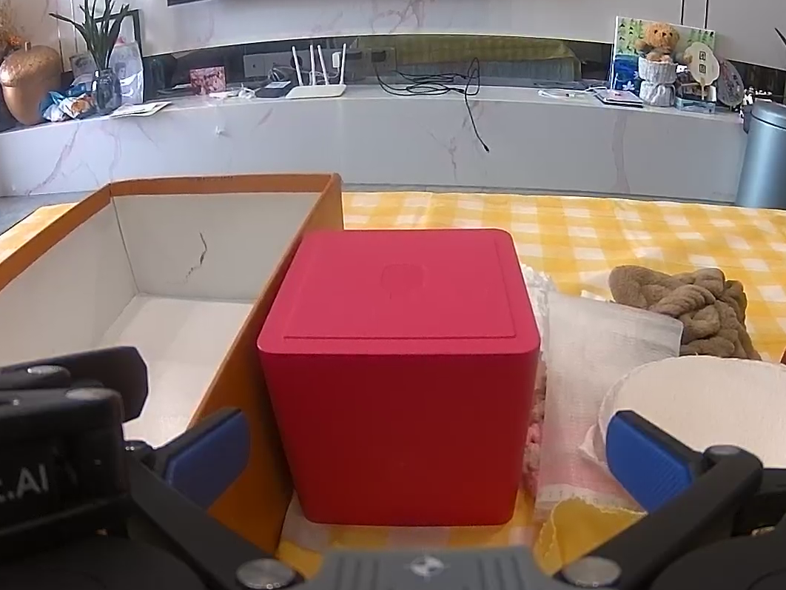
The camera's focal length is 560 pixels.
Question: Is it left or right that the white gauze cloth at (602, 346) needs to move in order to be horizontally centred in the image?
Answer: left

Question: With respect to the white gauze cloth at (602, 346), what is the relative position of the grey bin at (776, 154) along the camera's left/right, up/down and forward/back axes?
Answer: 95.3 centimetres to the right, 42.4 centimetres up and 110.8 centimetres forward

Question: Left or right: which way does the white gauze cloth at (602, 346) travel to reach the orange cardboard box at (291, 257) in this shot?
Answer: left

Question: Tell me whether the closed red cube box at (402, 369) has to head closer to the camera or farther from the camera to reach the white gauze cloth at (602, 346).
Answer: farther

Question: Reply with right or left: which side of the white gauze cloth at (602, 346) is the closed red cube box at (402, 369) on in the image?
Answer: left

